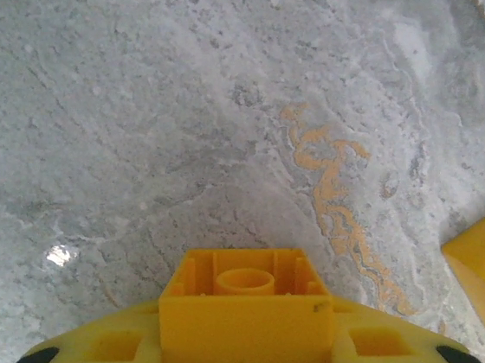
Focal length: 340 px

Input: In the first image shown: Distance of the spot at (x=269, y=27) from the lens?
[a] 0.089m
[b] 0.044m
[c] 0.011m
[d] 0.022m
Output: a
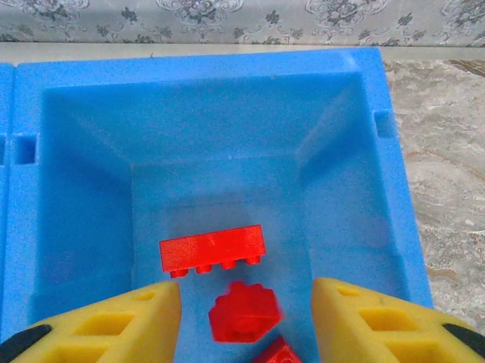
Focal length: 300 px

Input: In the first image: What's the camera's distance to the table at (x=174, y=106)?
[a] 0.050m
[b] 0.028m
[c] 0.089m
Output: c
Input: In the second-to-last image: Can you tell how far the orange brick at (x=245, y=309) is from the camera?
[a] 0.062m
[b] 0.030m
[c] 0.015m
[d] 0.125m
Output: a
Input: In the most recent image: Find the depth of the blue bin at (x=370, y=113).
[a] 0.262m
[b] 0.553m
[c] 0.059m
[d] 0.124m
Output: d
